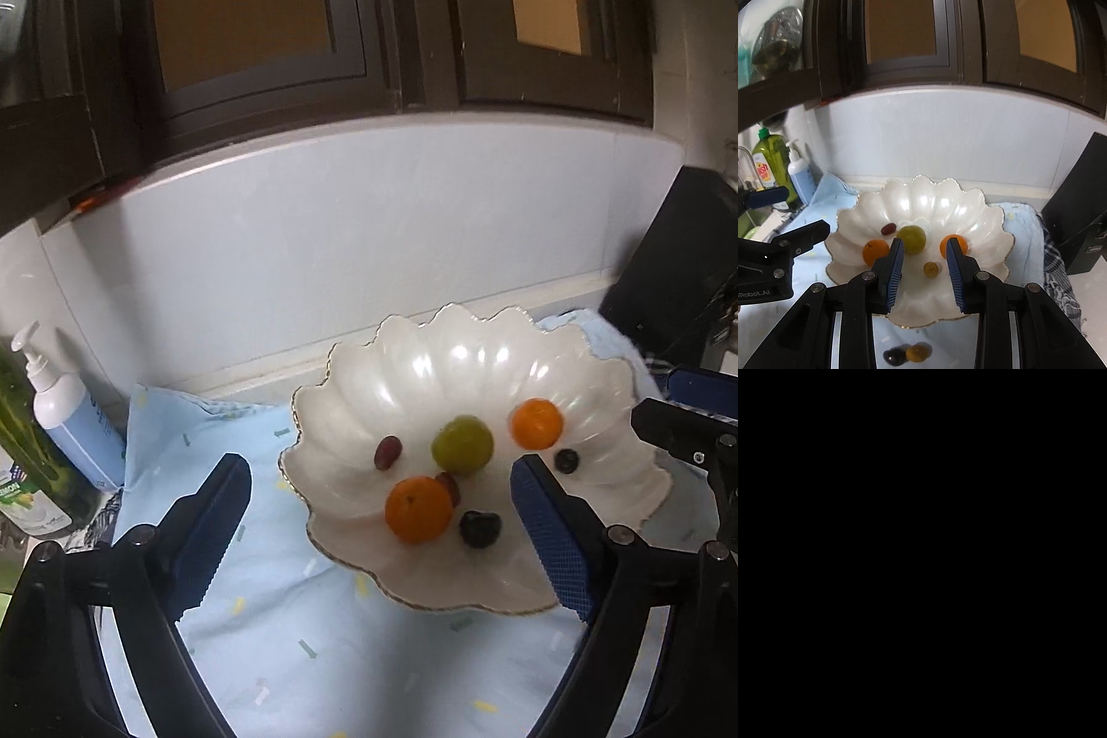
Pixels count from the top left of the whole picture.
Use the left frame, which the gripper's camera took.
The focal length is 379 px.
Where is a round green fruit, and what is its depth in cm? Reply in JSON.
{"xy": [461, 445], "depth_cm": 25.9}
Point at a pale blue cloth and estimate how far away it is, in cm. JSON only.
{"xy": [275, 633], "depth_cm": 19.4}
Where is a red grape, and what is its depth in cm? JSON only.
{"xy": [388, 451], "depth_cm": 29.1}
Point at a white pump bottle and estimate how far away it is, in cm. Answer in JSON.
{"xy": [68, 424], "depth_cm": 23.3}
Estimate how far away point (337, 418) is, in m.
0.30
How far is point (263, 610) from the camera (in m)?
0.21
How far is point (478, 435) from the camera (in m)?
0.26
